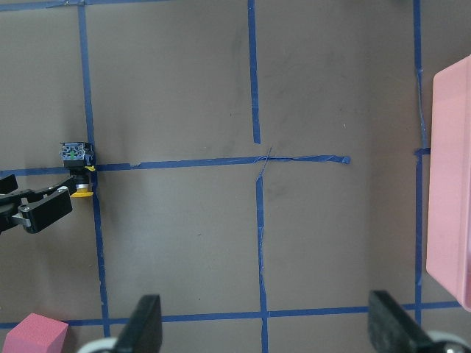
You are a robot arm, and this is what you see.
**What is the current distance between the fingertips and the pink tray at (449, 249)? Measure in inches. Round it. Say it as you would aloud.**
Sixteen inches.

